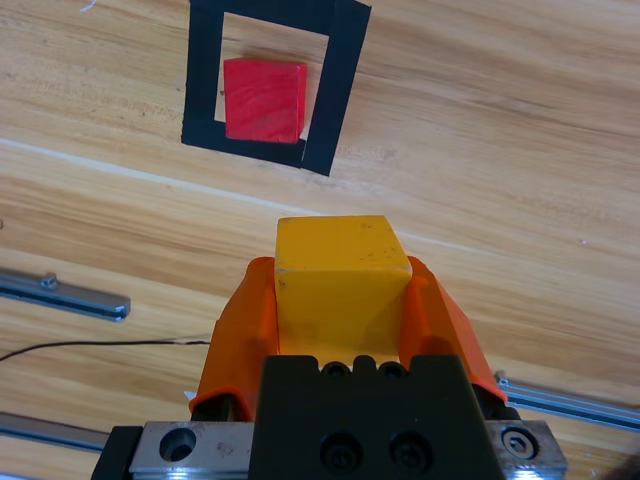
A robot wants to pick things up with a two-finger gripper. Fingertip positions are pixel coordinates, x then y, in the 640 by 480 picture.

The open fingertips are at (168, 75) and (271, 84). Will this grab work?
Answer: No

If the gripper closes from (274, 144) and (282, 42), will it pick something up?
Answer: Yes

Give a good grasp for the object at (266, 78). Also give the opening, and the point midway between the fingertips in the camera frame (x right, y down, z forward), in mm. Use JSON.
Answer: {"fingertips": [[220, 93], [323, 98]], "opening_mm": 62, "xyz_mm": [-29, -90, 232]}

